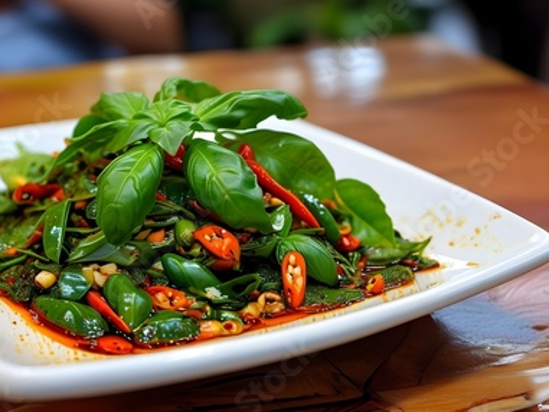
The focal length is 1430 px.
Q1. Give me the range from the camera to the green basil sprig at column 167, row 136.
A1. 48.3 centimeters

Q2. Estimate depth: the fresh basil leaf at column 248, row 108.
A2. 50.6 centimeters

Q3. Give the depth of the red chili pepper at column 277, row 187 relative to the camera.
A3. 51.3 centimeters

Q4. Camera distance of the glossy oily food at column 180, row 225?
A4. 49.4 centimeters

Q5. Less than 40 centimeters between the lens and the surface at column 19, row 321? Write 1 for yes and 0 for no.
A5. 0

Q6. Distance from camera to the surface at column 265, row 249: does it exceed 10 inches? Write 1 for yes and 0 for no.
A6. 1

